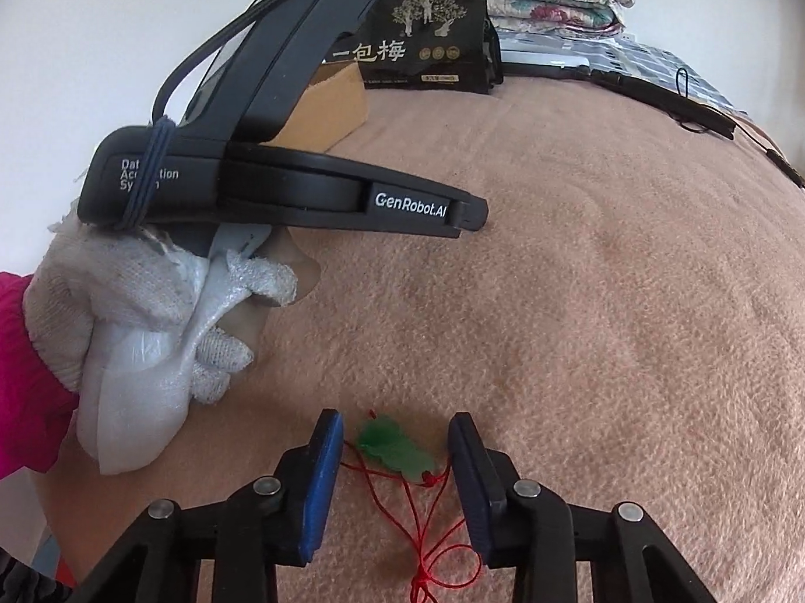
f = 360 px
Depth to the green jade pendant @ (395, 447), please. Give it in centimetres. 12 centimetres.
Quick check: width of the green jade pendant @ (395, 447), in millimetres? 15 millimetres.
